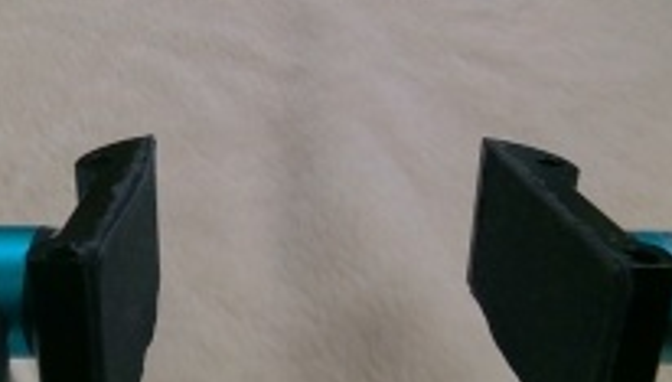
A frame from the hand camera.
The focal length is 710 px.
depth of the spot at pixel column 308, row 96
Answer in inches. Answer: Roughly 10.1 in.
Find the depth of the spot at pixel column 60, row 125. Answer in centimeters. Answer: Roughly 23.1 cm.
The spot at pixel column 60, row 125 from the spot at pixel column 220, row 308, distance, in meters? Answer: Roughly 0.092 m.
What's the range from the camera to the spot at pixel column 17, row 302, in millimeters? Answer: Roughly 74 mm.
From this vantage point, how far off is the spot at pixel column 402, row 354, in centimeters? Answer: Roughly 18.4 cm.
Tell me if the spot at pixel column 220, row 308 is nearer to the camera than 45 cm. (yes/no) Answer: Yes.
